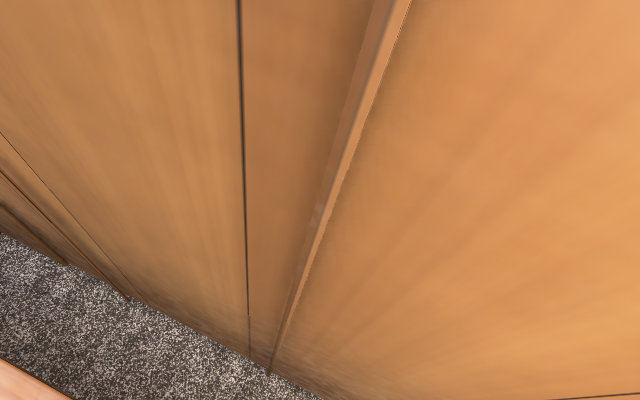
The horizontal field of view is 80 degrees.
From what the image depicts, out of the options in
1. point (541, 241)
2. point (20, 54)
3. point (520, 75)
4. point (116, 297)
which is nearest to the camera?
point (520, 75)

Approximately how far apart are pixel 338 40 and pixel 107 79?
276mm

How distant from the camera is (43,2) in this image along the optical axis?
33.8 centimetres

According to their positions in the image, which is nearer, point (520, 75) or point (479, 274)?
point (520, 75)

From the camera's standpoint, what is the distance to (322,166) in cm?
34.9

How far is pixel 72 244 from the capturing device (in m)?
1.146

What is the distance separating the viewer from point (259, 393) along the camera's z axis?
1.587m

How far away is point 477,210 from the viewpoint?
0.306 m

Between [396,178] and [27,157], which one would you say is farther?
[27,157]

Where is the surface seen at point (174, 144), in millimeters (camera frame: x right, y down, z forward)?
(-167, -64, 437)

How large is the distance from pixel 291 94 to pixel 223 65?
6.1 centimetres

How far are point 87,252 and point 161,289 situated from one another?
30.0 centimetres

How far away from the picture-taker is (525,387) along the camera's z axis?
0.551 metres

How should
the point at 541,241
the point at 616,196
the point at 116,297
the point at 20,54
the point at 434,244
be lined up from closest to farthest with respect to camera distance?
the point at 616,196, the point at 541,241, the point at 434,244, the point at 20,54, the point at 116,297

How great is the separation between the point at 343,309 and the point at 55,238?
3.952ft

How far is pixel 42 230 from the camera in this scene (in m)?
1.324

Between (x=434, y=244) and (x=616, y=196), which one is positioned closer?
(x=616, y=196)

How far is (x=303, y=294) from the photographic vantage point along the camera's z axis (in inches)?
25.76

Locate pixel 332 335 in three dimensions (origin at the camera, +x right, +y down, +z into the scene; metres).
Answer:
(0.026, 0.277, 0.777)

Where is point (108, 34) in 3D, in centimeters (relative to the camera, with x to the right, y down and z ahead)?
(-18.6, -14.5, 33.4)

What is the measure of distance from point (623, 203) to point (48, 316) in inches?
77.96

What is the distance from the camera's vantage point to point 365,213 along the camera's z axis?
37.9 centimetres

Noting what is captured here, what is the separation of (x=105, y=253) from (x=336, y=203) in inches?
40.39
